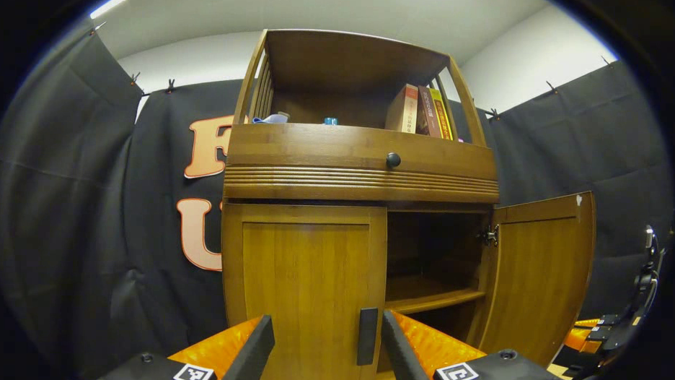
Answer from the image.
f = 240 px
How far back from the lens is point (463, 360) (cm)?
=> 6.6 cm
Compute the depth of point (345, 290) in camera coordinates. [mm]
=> 351 mm
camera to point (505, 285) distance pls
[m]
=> 0.335 m
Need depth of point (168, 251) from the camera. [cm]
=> 74.4 cm
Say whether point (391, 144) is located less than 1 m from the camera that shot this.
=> Yes
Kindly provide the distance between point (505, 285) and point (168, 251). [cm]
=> 113.0 cm
